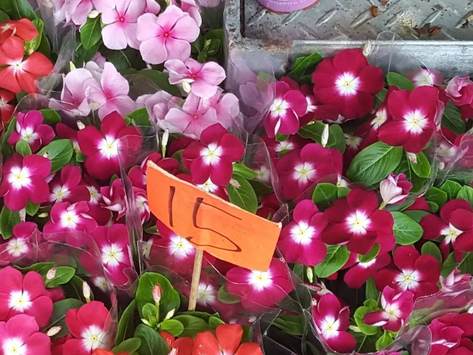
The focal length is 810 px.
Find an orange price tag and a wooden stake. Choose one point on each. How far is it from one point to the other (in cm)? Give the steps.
Orange price tag: pixel (211, 221), depth ≈ 44.7 cm
Wooden stake: pixel (195, 279), depth ≈ 48.3 cm
Offset in the image plane ≈ 3.6 cm
Depth offset = 48.3 - 44.7 = 3.6 cm
Total distance = √(offset in the image plane² + depth offset²) = √(3.6² + 3.6²) = 5.1 cm
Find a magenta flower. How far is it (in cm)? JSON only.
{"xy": [348, 83], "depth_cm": 60.4}
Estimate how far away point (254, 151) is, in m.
0.557
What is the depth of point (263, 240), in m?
0.437
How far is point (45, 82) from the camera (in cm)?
61.5
